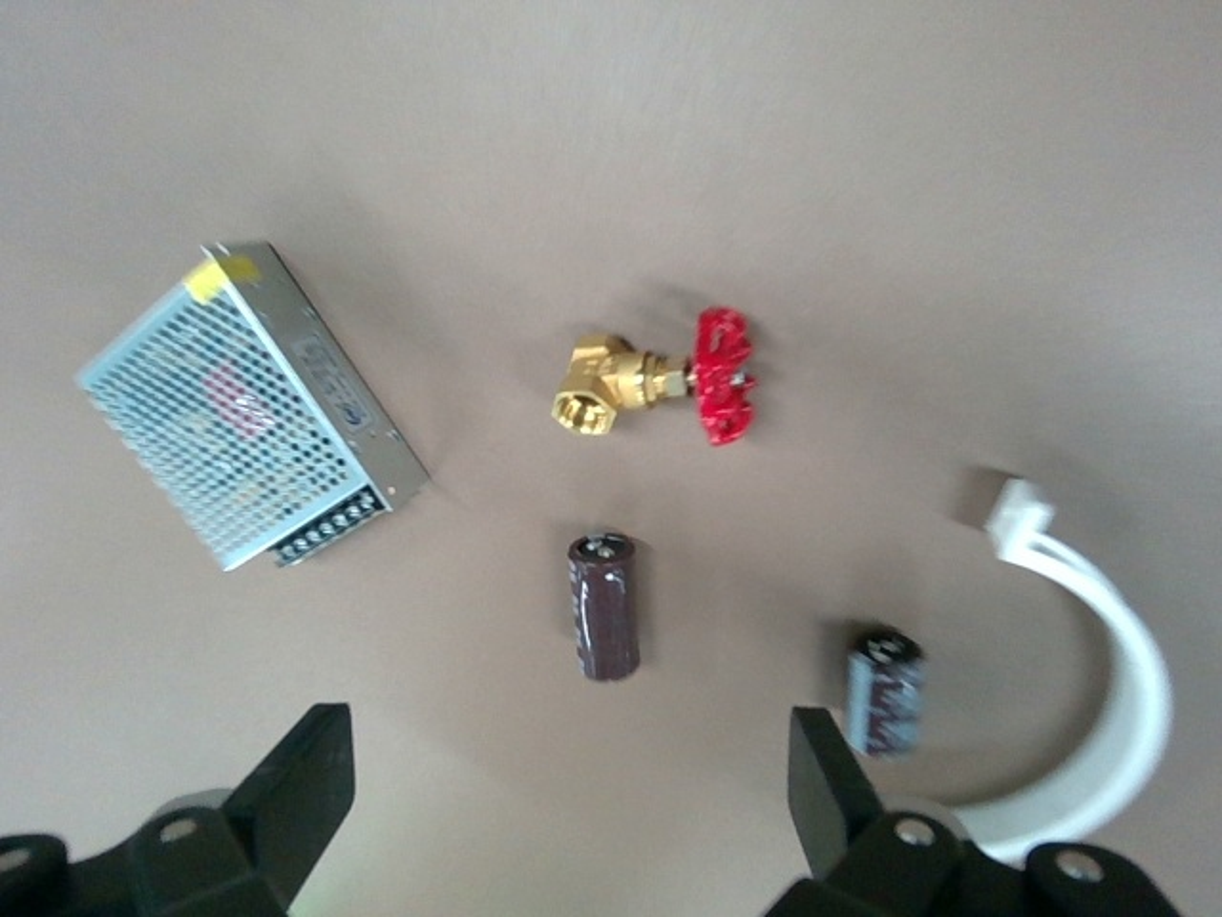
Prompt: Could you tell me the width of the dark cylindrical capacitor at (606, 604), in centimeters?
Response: 2.8 centimeters

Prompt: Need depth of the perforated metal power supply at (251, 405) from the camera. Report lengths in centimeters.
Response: 31.7 centimeters

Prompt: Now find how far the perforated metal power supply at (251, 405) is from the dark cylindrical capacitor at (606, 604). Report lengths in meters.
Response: 0.176 meters

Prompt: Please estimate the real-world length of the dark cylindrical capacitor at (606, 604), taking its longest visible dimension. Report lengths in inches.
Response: 2.7 inches

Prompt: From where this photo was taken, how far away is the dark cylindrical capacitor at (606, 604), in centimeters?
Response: 32.6 centimeters

